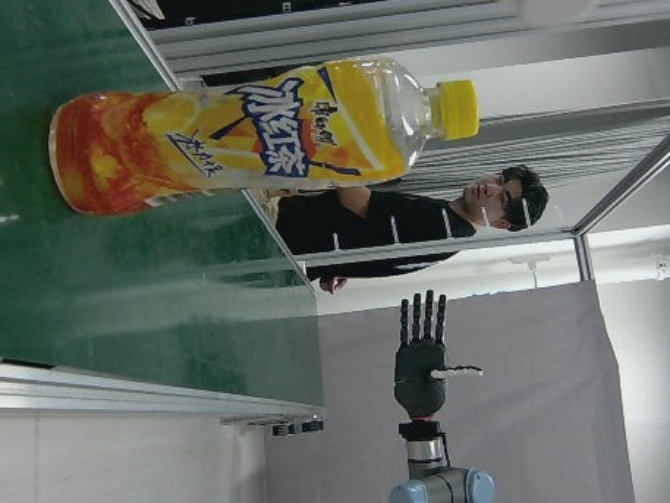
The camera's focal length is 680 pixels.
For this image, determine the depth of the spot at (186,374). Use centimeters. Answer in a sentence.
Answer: The distance between the lens and the spot at (186,374) is 54.5 cm.
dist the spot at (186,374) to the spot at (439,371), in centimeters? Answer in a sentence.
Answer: A straight line from the spot at (186,374) to the spot at (439,371) would be 97.8 cm long.
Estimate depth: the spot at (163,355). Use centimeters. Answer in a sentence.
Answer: The camera is separated from the spot at (163,355) by 49.1 cm.
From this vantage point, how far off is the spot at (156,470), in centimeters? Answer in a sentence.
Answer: The camera is separated from the spot at (156,470) by 101.9 cm.
